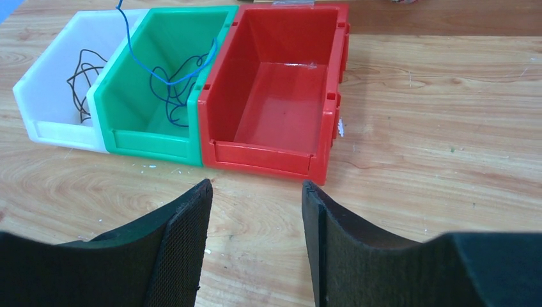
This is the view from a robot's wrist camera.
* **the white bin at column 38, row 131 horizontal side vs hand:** left
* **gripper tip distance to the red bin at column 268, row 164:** 10 cm
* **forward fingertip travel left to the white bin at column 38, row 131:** 15 cm
